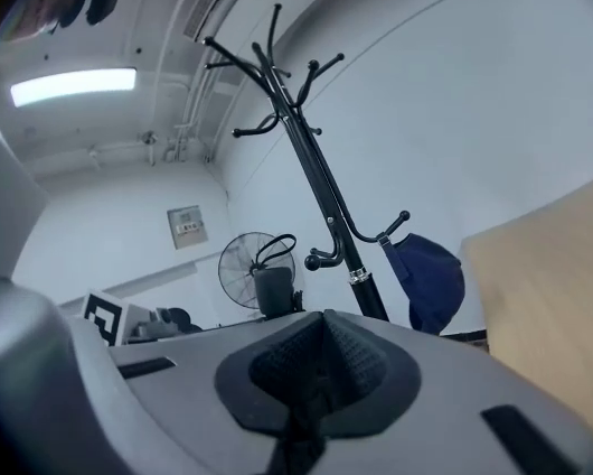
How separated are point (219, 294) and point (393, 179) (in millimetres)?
2531

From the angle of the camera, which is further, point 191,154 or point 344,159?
point 191,154

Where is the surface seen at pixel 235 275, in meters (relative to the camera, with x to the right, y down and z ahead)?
(-0.654, 0.401, 1.800)

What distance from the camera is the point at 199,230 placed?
2403 millimetres

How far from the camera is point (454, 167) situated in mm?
678

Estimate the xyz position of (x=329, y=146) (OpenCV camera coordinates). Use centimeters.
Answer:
(25.1, -73.3, 124.2)

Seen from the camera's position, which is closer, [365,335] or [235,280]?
[365,335]

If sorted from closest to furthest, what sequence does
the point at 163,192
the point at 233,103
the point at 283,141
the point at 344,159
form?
the point at 344,159 < the point at 283,141 < the point at 233,103 < the point at 163,192

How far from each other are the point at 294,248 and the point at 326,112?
1.310 m

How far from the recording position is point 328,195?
1.086ft

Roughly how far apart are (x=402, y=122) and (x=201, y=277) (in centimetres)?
280.1

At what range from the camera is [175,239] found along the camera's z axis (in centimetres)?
216.1

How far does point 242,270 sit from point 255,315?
3.654 feet

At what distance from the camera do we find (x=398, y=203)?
970mm

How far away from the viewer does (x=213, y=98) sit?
175.2 cm

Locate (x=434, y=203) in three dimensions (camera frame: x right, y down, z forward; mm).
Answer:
(820, -199, 810)

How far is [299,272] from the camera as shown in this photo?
183.2 cm

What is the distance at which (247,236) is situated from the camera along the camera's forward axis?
6.122ft

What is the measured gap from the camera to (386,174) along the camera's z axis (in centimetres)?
98.6

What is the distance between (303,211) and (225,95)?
6.294 feet

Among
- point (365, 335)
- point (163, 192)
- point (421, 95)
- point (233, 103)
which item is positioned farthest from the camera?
point (163, 192)

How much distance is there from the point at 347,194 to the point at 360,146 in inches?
14.61

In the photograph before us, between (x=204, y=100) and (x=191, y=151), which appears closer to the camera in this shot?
(x=204, y=100)
